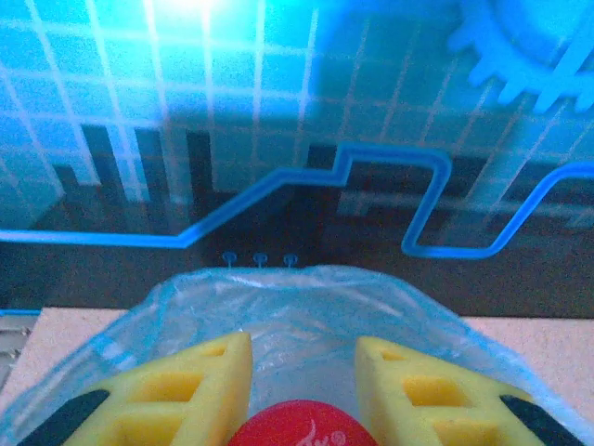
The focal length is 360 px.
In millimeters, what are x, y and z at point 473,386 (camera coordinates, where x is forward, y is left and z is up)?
(64, -32, -30)

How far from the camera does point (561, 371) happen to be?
51.8 centimetres

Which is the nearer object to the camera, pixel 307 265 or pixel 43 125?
pixel 43 125

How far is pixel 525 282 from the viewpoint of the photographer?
50.2cm

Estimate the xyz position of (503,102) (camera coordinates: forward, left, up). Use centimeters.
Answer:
(30.4, -17.5, 10.2)

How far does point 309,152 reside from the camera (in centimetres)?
33.2

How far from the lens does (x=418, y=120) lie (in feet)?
1.02

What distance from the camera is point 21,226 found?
0.38 meters

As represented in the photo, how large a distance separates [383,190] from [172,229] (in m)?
0.23

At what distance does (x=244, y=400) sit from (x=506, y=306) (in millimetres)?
583

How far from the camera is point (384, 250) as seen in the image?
439mm

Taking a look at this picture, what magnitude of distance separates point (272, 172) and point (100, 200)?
17.6cm

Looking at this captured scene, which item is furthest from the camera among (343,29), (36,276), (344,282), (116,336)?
(36,276)

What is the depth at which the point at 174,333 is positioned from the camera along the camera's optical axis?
209 mm

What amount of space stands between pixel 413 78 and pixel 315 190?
13.7 centimetres

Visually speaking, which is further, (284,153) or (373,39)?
(284,153)

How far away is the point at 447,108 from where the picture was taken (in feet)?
1.00
